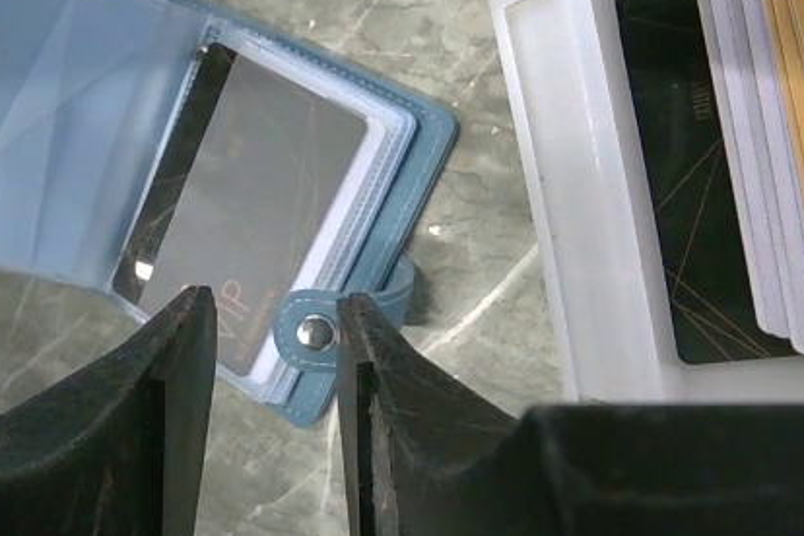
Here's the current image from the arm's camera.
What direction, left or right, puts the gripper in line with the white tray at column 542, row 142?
Going by the photo, right.

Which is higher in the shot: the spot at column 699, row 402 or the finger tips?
The finger tips are higher in the shot.

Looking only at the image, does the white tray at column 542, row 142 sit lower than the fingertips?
No.

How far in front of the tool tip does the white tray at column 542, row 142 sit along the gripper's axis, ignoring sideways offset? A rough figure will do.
Still 0.03 m.

